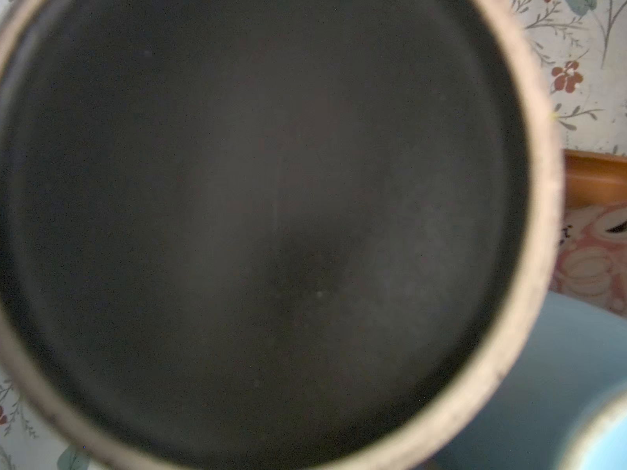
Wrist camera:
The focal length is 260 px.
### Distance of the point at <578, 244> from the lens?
~13.1 cm.

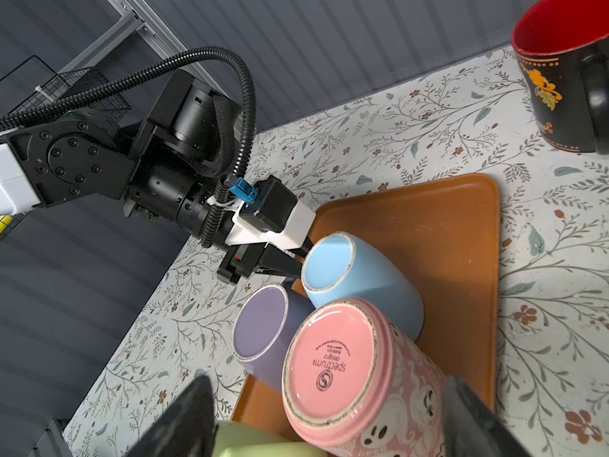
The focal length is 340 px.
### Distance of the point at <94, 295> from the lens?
~75.9 cm.

